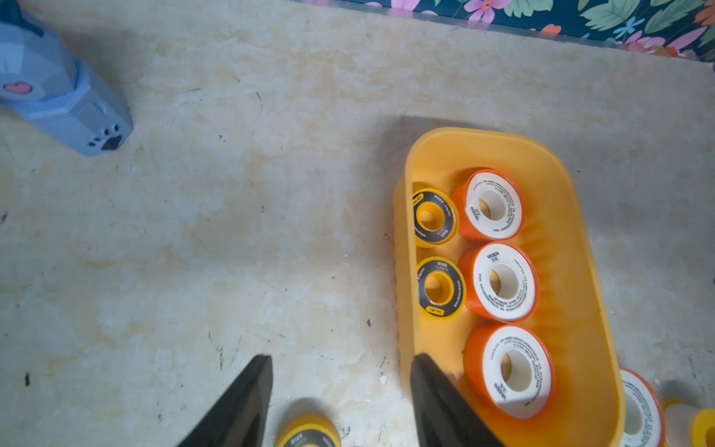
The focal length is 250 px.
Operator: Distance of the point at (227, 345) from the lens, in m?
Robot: Roughly 0.211 metres from the viewpoint.
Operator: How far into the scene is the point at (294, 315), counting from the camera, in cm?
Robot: The depth is 22.5 centimetres.
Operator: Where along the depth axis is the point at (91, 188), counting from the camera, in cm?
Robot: About 22.5 centimetres from the camera.
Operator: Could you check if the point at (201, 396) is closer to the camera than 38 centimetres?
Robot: yes
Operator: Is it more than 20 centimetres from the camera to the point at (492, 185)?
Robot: yes
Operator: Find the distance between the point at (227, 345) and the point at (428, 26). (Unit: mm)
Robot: 434 millimetres or so.
